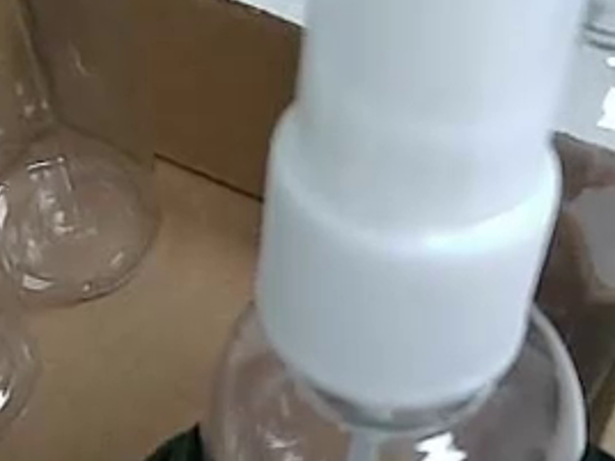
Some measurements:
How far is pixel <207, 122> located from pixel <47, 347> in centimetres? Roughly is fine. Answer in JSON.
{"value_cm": 7}
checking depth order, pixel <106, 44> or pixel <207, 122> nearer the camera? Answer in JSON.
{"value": "pixel <106, 44>"}
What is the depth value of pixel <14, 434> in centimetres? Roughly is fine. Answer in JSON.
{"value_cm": 22}
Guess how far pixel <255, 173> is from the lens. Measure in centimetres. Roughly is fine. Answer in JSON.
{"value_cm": 26}
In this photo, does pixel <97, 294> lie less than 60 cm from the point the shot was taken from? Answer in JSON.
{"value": true}
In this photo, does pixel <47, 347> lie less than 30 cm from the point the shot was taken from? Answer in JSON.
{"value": true}
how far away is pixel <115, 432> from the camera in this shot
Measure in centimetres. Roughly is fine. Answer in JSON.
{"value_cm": 22}
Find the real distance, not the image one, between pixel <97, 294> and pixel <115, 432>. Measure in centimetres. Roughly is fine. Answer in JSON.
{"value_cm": 4}
